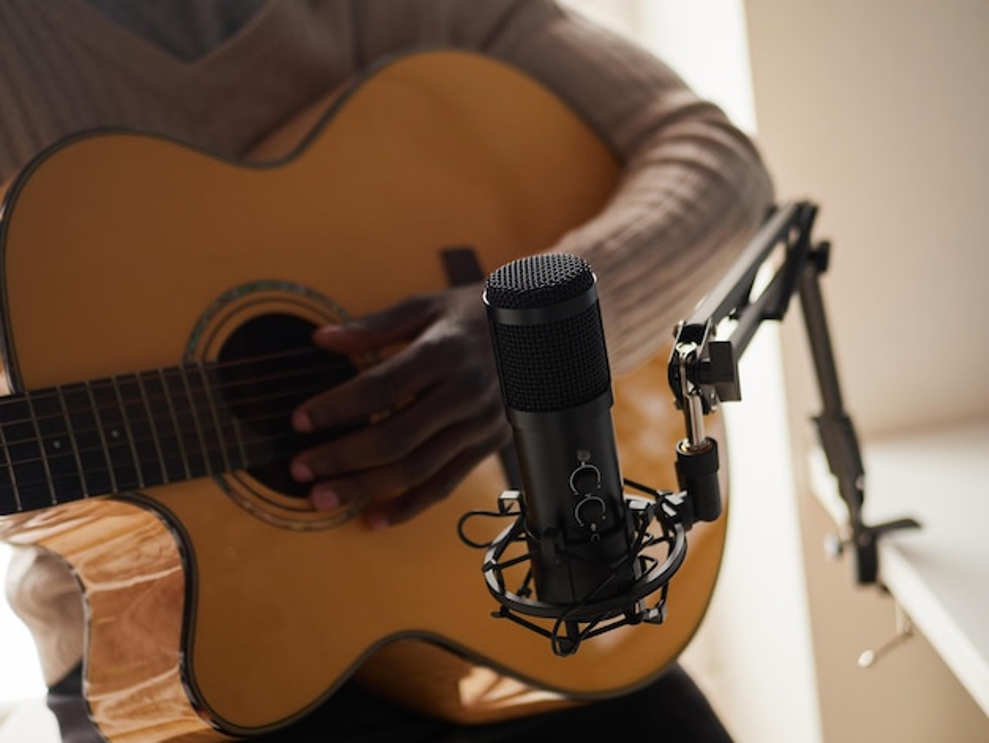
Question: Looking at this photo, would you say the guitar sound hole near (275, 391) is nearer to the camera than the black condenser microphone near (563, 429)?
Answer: Nope

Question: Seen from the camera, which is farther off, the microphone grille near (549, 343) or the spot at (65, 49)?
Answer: The spot at (65, 49)

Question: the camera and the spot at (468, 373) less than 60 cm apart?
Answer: Nope

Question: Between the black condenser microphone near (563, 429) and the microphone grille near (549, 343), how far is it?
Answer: 4.0 cm

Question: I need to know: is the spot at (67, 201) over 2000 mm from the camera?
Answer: Nope

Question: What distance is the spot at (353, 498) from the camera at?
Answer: 93.5 cm

